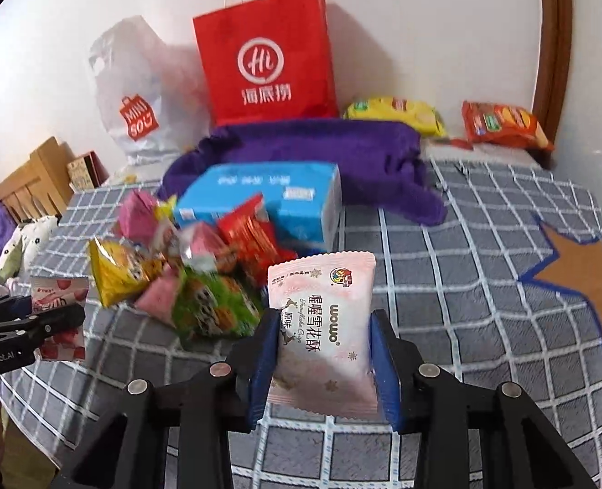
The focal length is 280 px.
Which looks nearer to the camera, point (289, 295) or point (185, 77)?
point (289, 295)

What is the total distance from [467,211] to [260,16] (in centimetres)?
43.0

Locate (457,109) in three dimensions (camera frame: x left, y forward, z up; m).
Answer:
(-0.327, 0.480, 0.291)

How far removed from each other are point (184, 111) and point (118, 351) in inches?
17.78

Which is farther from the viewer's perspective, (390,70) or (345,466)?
(390,70)

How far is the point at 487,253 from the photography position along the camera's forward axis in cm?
22.5

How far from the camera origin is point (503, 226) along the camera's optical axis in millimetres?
248

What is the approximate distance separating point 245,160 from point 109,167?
65.5cm

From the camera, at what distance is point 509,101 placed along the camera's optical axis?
0.427 m

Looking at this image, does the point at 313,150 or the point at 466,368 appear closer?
the point at 466,368

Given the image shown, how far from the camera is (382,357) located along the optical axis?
0.086 metres

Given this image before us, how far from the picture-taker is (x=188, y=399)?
0.063 metres

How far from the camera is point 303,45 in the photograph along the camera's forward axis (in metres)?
0.374

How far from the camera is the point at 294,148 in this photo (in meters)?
0.442

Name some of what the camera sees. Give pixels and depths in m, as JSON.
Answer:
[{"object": "pink pastry packet", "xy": [326, 331], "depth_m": 0.106}, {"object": "bed", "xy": [479, 299], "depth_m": 0.194}]

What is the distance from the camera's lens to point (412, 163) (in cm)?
30.1

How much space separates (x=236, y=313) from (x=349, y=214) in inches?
6.63

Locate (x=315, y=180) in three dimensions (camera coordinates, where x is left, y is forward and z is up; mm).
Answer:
(-13, 251, 58)
